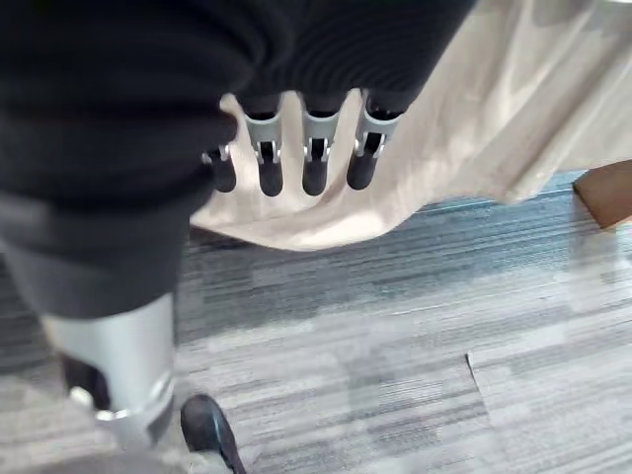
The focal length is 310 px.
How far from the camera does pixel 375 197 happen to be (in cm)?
29.0

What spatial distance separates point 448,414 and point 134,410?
548mm

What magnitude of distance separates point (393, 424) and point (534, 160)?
42.2cm

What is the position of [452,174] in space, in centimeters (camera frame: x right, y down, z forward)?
(12.0, -6.7, 25.8)

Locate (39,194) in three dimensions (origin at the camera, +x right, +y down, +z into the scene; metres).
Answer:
(-0.045, -0.010, 0.052)

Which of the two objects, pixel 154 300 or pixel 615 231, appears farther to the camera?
pixel 615 231

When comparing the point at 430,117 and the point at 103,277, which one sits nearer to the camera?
the point at 103,277

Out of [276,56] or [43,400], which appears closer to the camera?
[276,56]

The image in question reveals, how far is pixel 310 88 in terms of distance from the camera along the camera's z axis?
7.7cm

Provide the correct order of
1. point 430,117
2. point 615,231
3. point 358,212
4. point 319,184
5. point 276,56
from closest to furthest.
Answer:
1. point 276,56
2. point 319,184
3. point 430,117
4. point 358,212
5. point 615,231

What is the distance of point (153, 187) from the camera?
60 millimetres

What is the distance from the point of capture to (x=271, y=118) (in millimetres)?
142

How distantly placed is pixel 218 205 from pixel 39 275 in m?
0.220

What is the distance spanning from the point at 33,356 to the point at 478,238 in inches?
33.08

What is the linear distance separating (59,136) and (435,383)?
59.2 cm

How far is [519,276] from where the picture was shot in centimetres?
62.0

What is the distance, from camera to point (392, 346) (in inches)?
21.44

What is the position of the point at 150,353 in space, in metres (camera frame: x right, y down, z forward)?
(-0.043, 0.027, 0.085)

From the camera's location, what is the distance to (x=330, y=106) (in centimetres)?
13.1

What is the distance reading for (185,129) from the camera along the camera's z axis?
0.190 ft

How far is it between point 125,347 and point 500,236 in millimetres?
732

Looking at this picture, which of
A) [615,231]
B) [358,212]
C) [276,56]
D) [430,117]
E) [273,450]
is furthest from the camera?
[615,231]

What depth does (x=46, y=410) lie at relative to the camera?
0.478 metres
